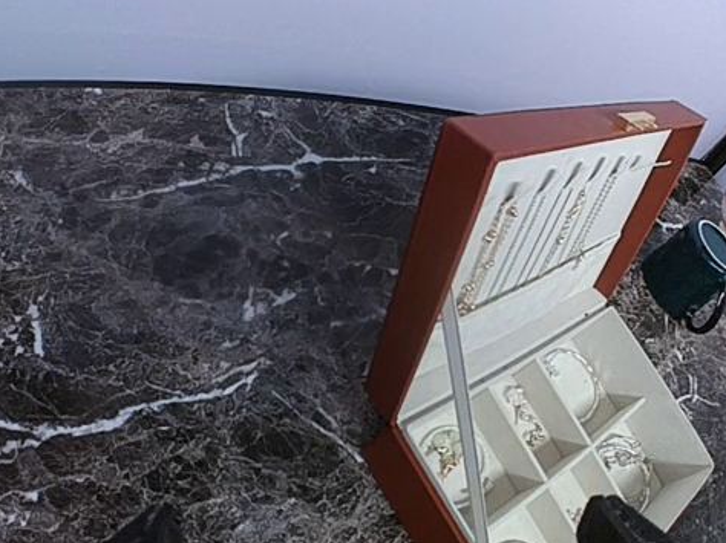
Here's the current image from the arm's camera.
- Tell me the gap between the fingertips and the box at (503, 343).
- 0.260 m
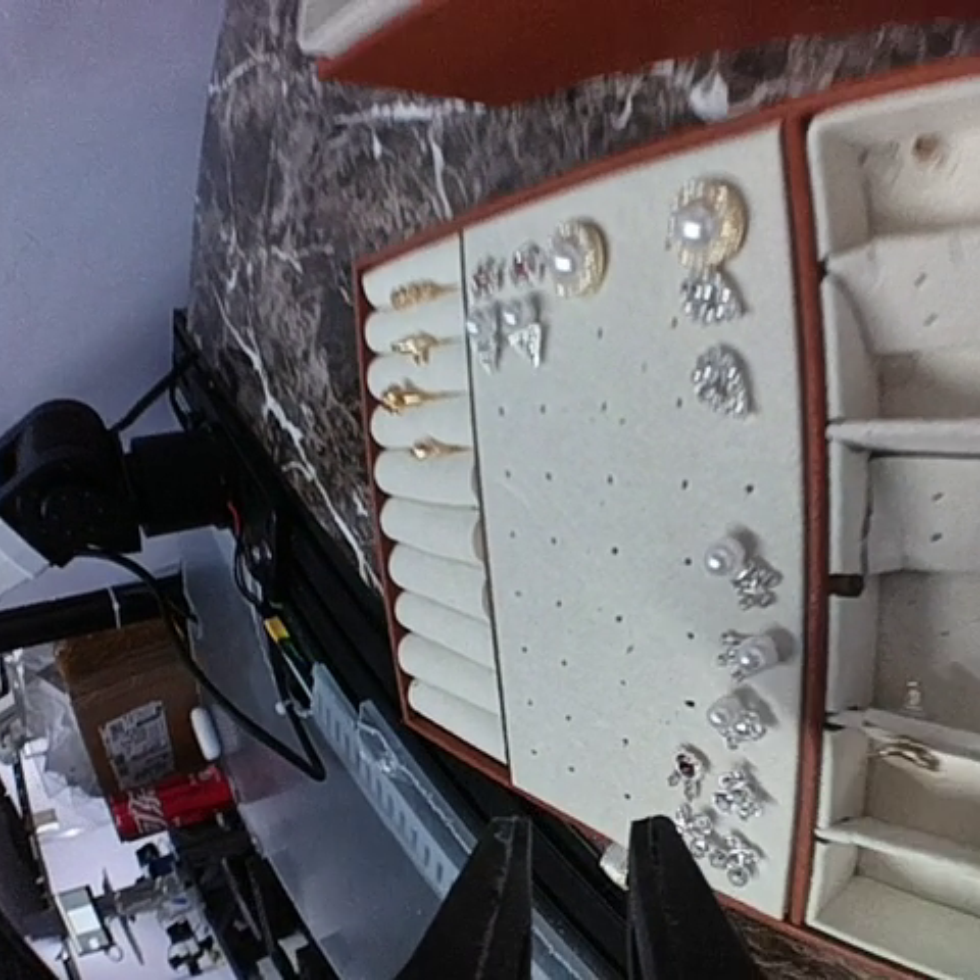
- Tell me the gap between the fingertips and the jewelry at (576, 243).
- 0.106 m
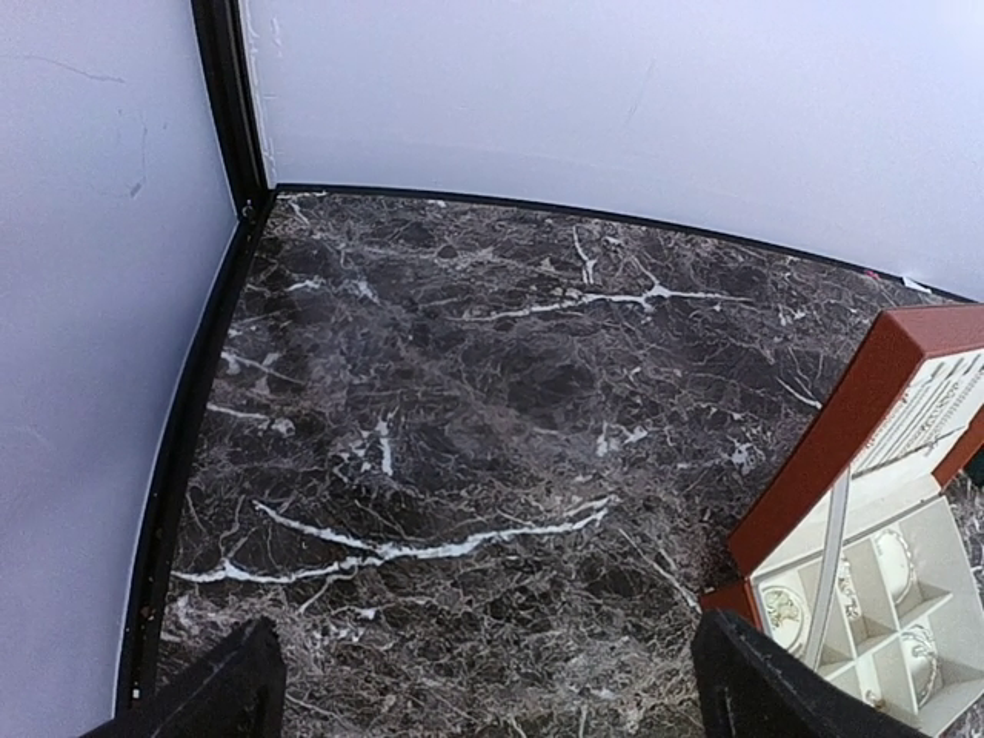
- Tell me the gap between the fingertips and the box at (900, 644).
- 0.375 m
